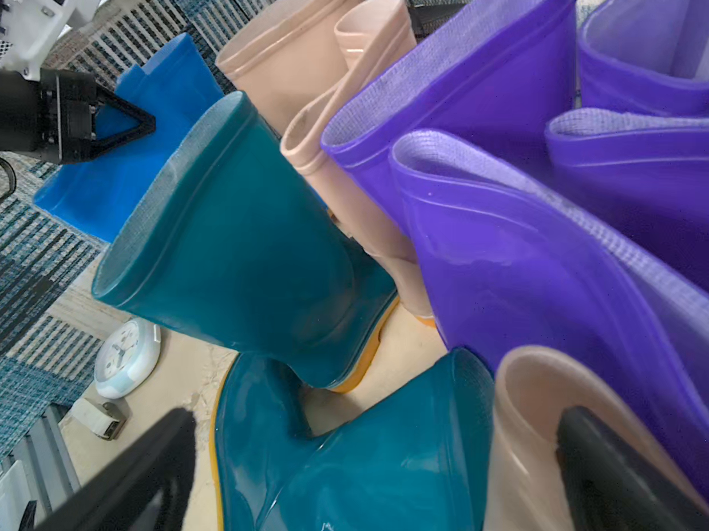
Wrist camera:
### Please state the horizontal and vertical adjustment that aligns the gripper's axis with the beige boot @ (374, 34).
Left: 0.5 cm, then up: 7.4 cm.

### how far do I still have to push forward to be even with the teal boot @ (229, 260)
17.2 cm.

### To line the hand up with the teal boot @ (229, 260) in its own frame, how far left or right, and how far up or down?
Left: 10.9 cm, then down: 6.3 cm.

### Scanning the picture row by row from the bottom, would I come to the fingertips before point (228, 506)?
No.

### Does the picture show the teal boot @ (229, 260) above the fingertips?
Yes.

